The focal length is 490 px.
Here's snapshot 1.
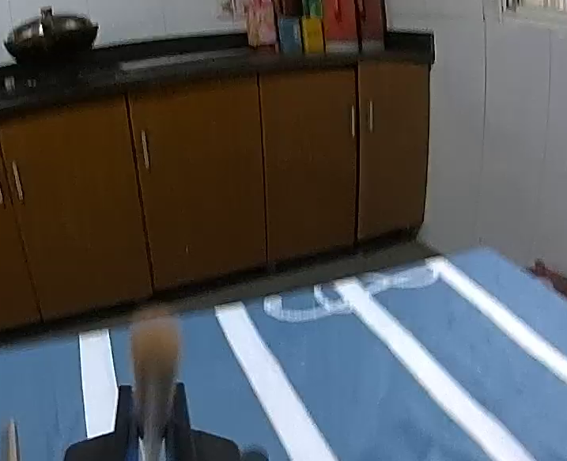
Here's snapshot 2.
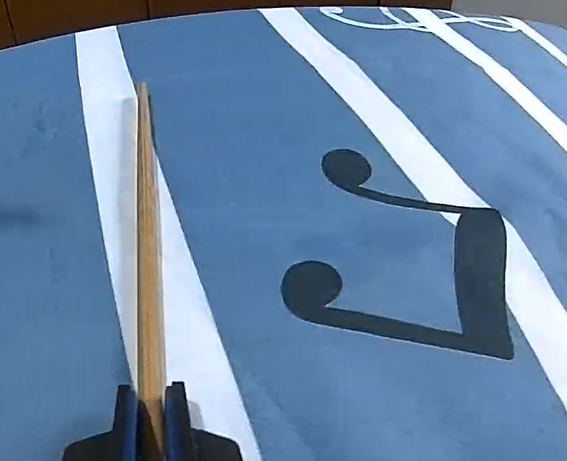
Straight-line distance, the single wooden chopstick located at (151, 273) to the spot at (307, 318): 5 cm.
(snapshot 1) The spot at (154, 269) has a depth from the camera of 153 cm.
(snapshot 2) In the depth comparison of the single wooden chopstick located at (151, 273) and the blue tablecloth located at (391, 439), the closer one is the blue tablecloth.
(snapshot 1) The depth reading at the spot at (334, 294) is 50 cm.
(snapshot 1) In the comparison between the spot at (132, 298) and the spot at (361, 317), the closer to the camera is the spot at (361, 317).
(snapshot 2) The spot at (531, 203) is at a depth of 21 cm.
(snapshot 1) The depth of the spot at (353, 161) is 174 cm.
